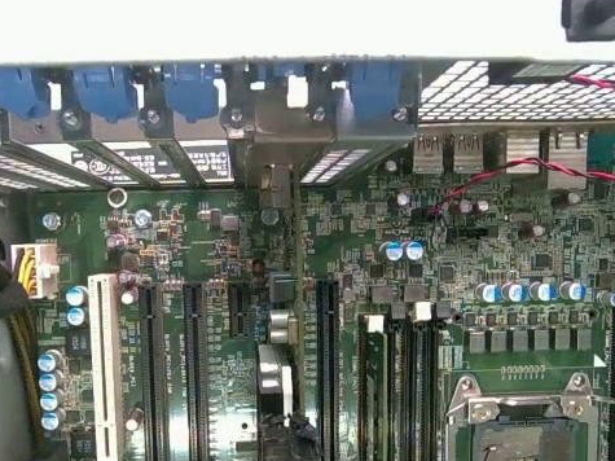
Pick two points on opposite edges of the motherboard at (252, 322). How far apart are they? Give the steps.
True size ~ 27.3 cm
Opposite edges: (38, 309), (612, 344)
Size in pixels = sqrt((612 - 38)**2 + (344 - 309)**2) = 575 px
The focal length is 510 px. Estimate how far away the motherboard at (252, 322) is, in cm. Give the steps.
Distance from the camera = focal length * true size / size in pixels = 510 * 27.3 / 575 = 24.2 cm
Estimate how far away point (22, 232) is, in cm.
23.4
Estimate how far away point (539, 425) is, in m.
0.24
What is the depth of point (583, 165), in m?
0.21
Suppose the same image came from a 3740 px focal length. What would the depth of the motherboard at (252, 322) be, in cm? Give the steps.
Distance from the camera = focal length * true size / size in pixels = 3740 * 27.3 / 575 = 177.6 cm
